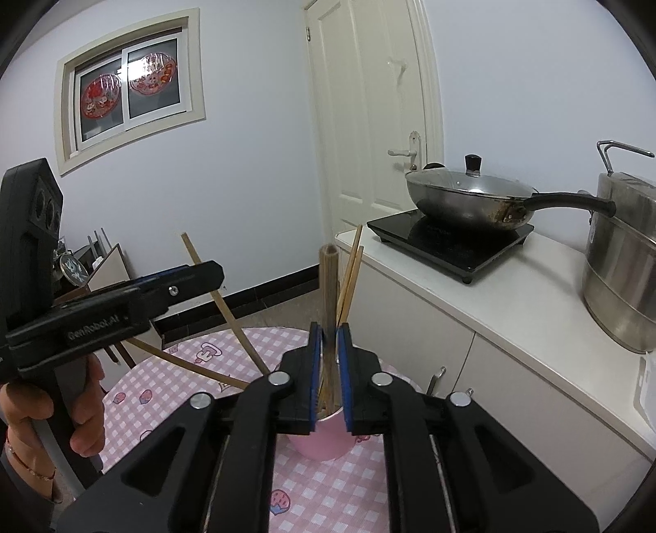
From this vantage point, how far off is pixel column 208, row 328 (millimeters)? 1573 mm
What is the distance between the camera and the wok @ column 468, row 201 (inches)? 15.1 in
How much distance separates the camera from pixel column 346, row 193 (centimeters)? 142.3 cm
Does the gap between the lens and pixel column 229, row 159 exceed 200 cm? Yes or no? no
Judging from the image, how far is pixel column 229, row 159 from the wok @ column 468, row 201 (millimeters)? 1368 mm
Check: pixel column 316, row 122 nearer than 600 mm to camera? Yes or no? no
